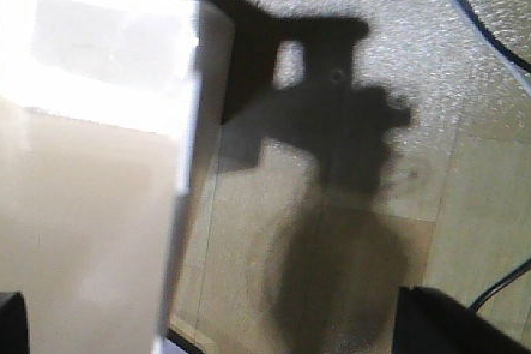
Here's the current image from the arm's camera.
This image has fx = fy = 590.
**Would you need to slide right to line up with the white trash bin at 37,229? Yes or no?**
no

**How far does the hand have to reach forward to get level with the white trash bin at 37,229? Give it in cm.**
24.2 centimeters ahead.

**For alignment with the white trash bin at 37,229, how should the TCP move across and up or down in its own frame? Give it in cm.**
You'd move 11.3 centimeters left and 9.0 centimeters down.

